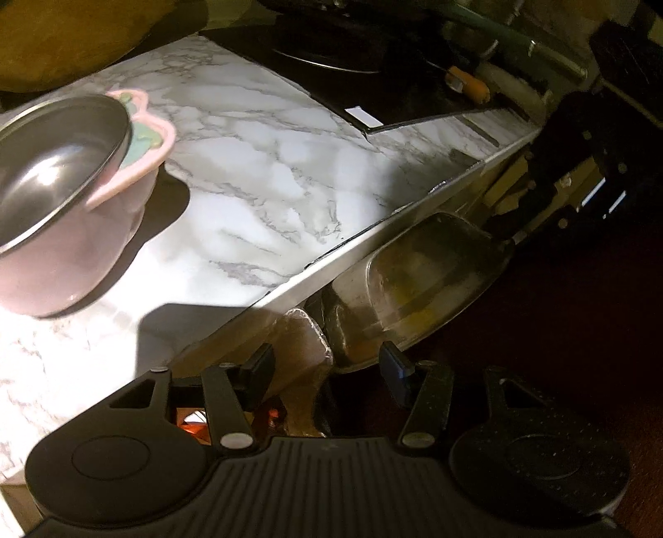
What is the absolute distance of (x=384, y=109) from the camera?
0.31 metres

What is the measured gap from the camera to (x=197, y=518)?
0.113 feet

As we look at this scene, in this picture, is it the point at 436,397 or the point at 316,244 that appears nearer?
the point at 436,397

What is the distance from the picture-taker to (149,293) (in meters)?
0.13

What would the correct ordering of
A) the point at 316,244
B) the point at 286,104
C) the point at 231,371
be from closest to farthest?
the point at 231,371 < the point at 316,244 < the point at 286,104

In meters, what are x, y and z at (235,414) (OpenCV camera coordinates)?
(-0.023, 0.034, 0.068)

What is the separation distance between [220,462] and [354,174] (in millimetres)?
205

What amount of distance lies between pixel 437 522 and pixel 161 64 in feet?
1.49

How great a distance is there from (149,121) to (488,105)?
60.1 centimetres

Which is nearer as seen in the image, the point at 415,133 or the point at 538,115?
the point at 415,133

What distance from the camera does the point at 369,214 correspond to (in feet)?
0.65

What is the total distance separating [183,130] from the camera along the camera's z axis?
0.676ft

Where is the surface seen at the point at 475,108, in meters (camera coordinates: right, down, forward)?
(0.249, -0.285, 0.434)

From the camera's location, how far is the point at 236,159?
198mm

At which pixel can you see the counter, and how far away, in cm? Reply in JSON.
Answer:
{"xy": [265, 174], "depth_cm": 19.5}

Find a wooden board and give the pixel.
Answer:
[62, 37]

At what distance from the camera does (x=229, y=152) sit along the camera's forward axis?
0.20 meters

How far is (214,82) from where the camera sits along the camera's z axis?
26.6 cm

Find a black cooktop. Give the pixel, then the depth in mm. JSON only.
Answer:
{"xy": [373, 74], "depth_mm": 382}

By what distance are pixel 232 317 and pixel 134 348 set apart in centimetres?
4.8
